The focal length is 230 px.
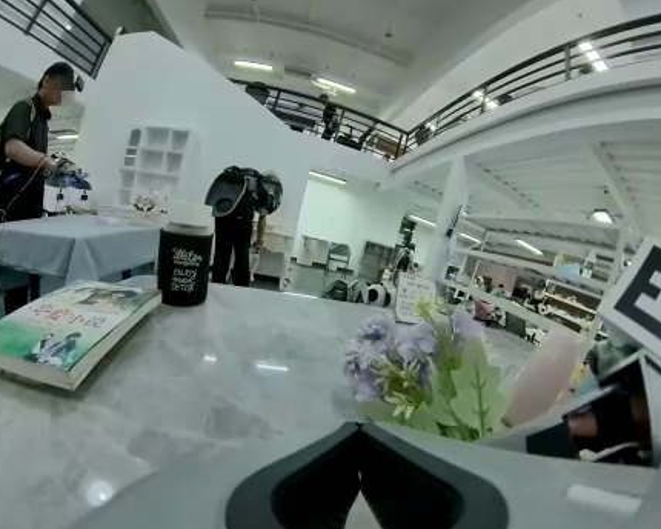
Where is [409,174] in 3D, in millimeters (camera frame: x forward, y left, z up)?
(4197, -1445, 1735)

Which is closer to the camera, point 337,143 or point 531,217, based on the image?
point 531,217

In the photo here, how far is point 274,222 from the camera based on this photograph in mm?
3368

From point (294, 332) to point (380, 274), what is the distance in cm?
601.8

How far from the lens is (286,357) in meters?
0.269

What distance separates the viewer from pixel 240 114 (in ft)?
9.928

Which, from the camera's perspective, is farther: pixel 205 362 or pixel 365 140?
pixel 365 140

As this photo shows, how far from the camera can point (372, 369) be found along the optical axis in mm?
190

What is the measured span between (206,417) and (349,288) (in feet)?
9.099

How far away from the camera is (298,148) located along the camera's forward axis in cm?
340.9

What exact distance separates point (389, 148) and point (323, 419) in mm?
5973

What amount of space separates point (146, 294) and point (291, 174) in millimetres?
3414

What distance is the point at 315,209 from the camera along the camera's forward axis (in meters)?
5.647

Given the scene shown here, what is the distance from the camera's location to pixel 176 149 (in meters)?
2.802

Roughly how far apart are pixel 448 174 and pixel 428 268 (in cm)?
190.8

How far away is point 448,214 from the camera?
2.788m

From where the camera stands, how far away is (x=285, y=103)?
483.3 centimetres

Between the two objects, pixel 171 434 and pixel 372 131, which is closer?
pixel 171 434

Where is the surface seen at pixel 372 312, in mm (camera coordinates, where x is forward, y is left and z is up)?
(537, -100, -114)

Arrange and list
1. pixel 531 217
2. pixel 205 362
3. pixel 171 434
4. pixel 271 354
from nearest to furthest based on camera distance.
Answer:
pixel 171 434 < pixel 205 362 < pixel 271 354 < pixel 531 217

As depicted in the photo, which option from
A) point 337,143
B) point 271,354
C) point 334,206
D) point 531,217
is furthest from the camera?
point 334,206

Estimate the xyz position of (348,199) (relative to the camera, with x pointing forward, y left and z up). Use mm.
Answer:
(5749, -417, 1619)

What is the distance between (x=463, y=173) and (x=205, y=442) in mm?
3437
